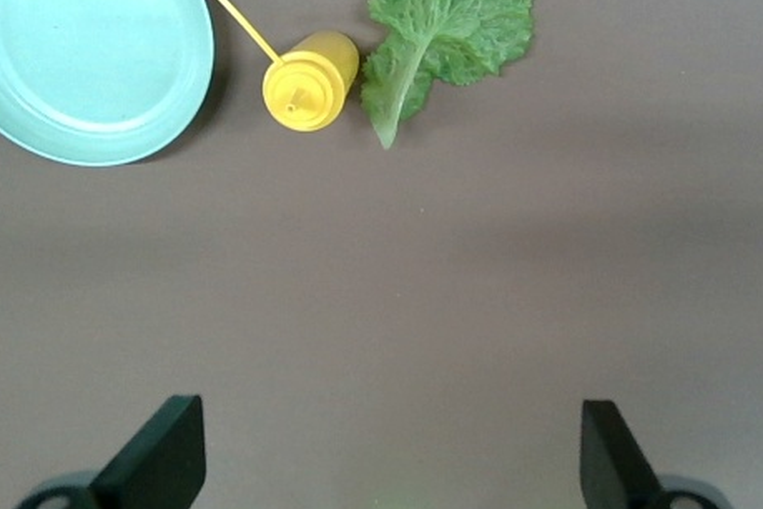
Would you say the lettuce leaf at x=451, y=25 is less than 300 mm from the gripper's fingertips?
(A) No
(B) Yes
A
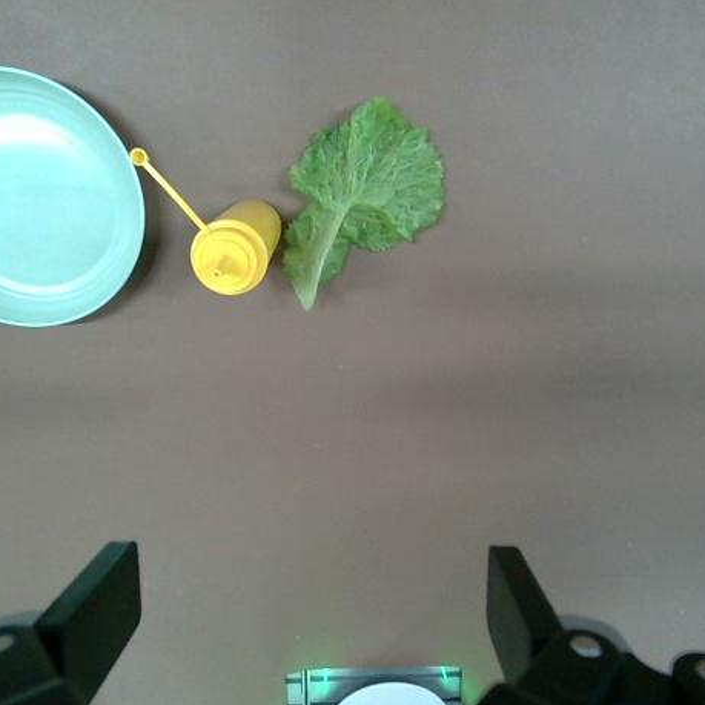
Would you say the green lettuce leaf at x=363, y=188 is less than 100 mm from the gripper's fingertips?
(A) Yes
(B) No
B
